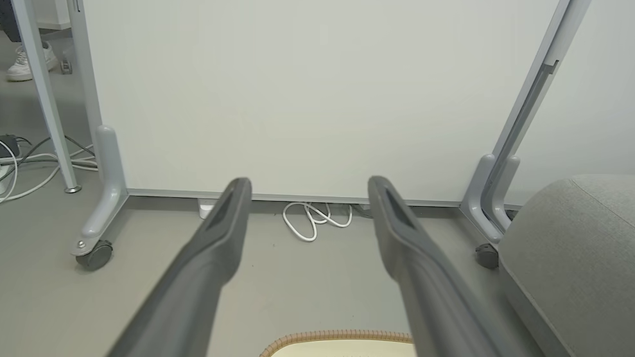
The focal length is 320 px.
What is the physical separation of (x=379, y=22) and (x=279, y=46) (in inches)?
8.33

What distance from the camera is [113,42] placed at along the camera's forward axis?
0.59 meters

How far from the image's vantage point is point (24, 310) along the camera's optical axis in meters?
0.56

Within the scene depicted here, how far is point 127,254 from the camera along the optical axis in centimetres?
70.0

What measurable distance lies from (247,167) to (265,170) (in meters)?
0.04

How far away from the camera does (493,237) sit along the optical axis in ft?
2.69

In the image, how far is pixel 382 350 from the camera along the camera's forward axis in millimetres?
462

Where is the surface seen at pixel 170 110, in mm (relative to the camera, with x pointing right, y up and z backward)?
(-321, 148, -675)

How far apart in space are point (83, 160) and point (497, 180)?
127.1cm

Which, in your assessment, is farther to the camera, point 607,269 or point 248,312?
point 248,312

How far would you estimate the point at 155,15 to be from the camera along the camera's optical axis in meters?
0.57

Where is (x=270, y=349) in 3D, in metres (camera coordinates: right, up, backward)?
(-0.060, -0.221, -0.410)

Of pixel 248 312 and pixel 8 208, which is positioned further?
pixel 8 208

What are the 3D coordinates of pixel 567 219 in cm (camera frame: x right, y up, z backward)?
(43.5, -7.1, -53.3)

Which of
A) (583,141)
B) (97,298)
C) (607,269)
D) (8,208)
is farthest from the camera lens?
(583,141)

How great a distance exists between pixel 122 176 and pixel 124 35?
0.33m

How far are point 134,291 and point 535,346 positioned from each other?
0.83 m

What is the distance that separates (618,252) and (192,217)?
862mm

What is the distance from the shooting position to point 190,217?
823 mm

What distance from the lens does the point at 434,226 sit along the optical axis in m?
0.93

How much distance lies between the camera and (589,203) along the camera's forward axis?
514 millimetres

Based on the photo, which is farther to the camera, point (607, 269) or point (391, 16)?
point (391, 16)

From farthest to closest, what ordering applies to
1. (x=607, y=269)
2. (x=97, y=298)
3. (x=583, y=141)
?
(x=583, y=141) > (x=97, y=298) > (x=607, y=269)
